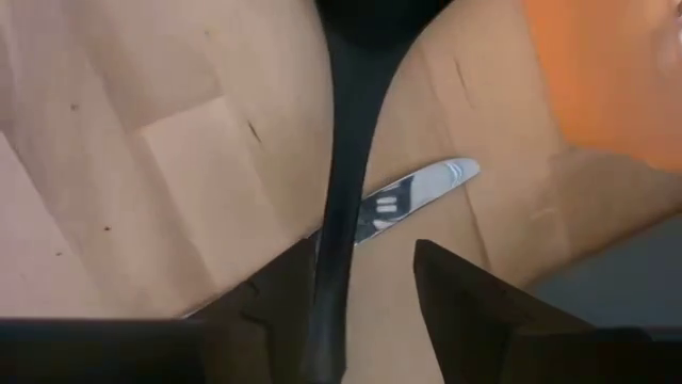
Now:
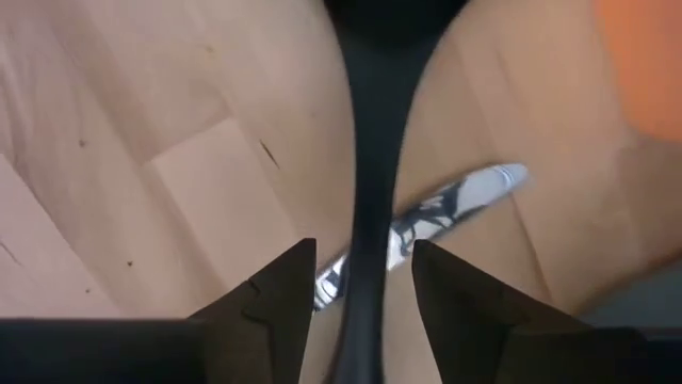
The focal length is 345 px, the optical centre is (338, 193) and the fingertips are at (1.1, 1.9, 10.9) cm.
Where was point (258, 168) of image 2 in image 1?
[242, 146]
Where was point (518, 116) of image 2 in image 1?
[472, 118]
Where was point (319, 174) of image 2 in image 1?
[297, 156]
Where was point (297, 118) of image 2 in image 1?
[282, 104]
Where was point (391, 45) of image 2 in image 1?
[370, 47]
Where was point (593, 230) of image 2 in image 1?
[530, 224]
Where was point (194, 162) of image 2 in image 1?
[182, 135]
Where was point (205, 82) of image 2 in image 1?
[200, 62]
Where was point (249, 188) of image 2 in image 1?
[232, 164]
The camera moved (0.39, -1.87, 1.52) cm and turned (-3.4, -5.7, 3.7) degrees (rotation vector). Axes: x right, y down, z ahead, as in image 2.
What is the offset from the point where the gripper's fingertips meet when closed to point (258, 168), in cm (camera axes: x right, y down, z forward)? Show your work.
In image 1: (242, 146)
Lens distortion: small
With the camera's turn undone = (242, 146) rotated by (3.4, 5.7, -3.7) degrees = (274, 131)
Disparity in y = 131 - 168 = -37 px
Pixels from centre = 131 - 193 = -62 px
Depth = (focal length · move down - pixels from centre · move ahead) / disparity = (345 · (-1.87) - (-62) · 1.52) / (-37) = (-645.15 - (-94.24)) / (-37) = -550.91 / (-37) = 14.9 cm
Right of the camera = (x - centre x) · depth / focal length = (258 - 338) · 14.9 / 345 = -3.5 cm
Down from the camera = (y - centre y) · depth / focal length = (168 - 193) · 14.9 / 345 = -1.1 cm
From the fingertips = (right, down, depth) - fingertips = (-3.5, -1.1, 14.9) - (1.1, 1.9, 10.9) = (-4.6, -3.0, 4.0) cm
Between the fingers? no
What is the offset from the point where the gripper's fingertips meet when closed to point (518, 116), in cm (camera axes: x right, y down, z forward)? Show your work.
In image 1: (472, 118)
Lens distortion: small
With the camera's turn undone = (472, 118) rotated by (3.4, 5.7, -3.7) degrees = (510, 82)
Disparity in y = 82 - 116 = -34 px
Pixels from centre = 82 - 193 = -111 px
Depth = (focal length · move down - pixels from centre · move ahead) / disparity = (345 · (-1.87) - (-111) · 1.52) / (-34) = (-645.15 - (-168.72)) / (-34) = -476.43 / (-34) = 14.0 cm
Right of the camera = (x - centre x) · depth / focal length = (518 - 338) · 14.0 / 345 = 7.3 cm
Down from the camera = (y - centre y) · depth / focal length = (116 - 193) · 14.0 / 345 = -3.1 cm
From the fingertips = (right, down, depth) - fingertips = (7.3, -3.1, 14.0) - (1.1, 1.9, 10.9) = (6.2, -5.0, 3.1) cm
Between the fingers? no
